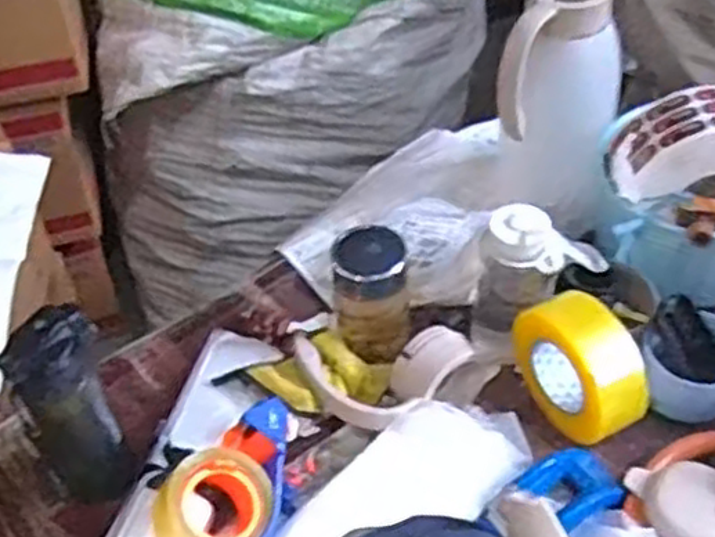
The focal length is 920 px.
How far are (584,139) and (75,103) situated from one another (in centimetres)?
74.3

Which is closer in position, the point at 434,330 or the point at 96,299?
the point at 434,330

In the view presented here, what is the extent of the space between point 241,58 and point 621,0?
732 mm

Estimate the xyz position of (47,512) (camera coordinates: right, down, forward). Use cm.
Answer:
(-27.7, 21.9, 81.8)

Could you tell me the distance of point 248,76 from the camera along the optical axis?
1.38 metres

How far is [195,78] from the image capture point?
4.426ft

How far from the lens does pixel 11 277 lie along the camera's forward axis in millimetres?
1047

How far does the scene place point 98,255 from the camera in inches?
60.47

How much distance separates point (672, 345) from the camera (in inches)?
34.76

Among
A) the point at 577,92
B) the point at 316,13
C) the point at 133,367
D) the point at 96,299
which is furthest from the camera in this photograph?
the point at 96,299

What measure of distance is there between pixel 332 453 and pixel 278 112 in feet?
2.27

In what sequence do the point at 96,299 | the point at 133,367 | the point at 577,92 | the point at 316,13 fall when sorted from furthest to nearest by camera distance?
the point at 96,299 > the point at 316,13 > the point at 577,92 > the point at 133,367

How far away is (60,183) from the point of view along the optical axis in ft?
4.36

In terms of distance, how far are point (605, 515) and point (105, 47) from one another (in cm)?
97.6

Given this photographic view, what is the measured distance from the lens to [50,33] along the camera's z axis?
1.23 metres

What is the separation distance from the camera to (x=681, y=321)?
0.88 m

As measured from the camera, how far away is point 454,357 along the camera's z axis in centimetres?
84.5

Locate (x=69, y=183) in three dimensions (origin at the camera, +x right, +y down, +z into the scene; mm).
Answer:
(-426, -126, 1353)

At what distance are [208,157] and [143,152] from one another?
10.6cm

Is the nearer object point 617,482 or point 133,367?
point 617,482

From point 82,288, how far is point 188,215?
216 mm

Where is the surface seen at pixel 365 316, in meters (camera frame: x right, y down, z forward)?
(0.008, 0.046, 0.890)

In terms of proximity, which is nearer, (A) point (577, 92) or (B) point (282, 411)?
(B) point (282, 411)
